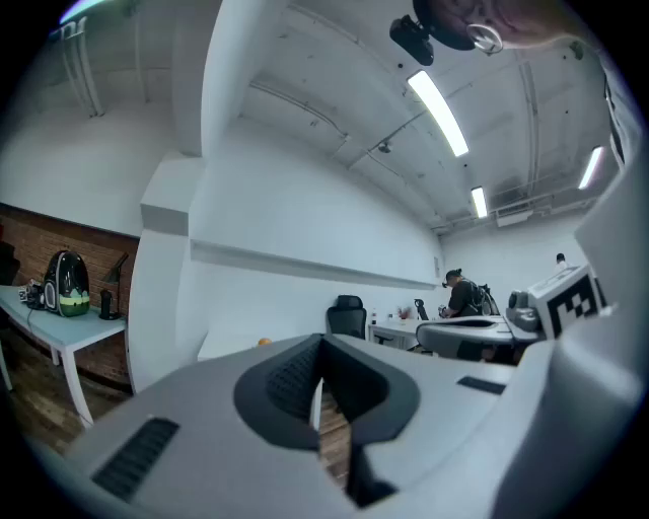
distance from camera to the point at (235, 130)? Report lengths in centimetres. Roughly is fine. 127
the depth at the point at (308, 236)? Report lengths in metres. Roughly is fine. 1.57
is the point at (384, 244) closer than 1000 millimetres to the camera no
